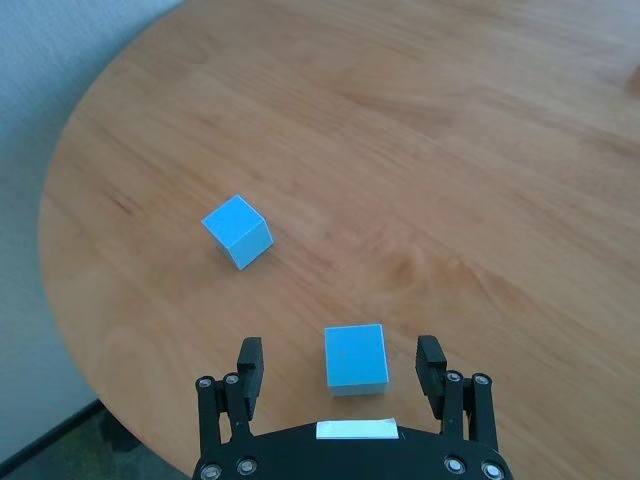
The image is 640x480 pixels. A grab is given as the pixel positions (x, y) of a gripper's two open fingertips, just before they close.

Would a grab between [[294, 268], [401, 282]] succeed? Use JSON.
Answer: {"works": false, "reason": "misses"}

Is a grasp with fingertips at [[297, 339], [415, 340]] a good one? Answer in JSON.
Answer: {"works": true}

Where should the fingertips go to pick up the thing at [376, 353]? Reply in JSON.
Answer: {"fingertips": [[311, 367], [402, 362]]}

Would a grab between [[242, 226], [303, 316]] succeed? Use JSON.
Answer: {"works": false, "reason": "finger_hits_object"}

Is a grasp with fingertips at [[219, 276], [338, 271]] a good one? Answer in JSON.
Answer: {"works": false, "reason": "slips"}

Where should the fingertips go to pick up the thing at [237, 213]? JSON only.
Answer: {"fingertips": [[211, 264], [271, 215]]}

